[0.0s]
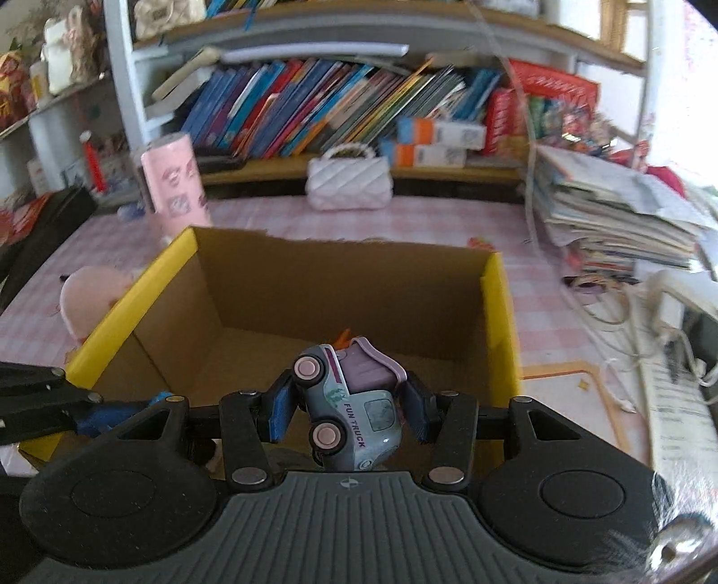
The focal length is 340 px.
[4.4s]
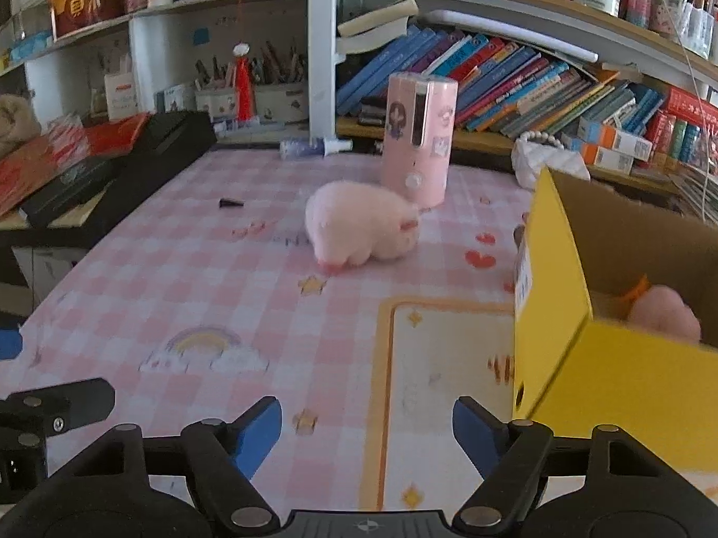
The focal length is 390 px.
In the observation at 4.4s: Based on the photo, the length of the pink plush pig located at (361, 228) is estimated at 0.110 meters.
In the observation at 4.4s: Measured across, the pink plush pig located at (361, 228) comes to 0.071 meters.
